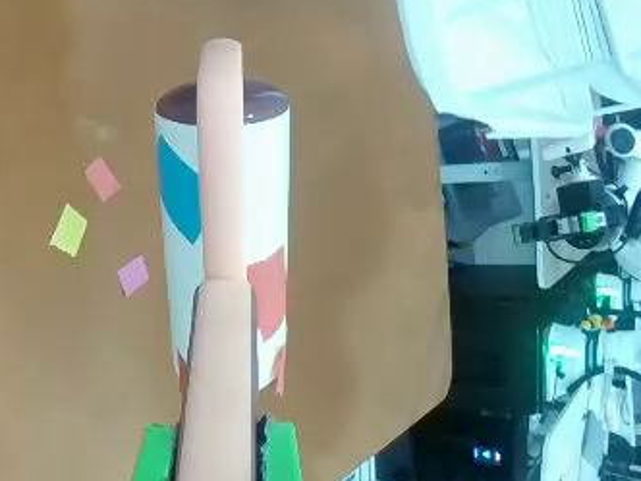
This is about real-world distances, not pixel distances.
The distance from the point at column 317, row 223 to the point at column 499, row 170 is 124 centimetres.
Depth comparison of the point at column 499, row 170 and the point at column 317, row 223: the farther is the point at column 499, row 170.
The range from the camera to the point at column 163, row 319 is 51 centimetres.
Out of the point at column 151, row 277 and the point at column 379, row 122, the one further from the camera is the point at column 379, row 122.
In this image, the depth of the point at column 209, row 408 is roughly 14 centimetres.
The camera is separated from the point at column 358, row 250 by 77 centimetres.
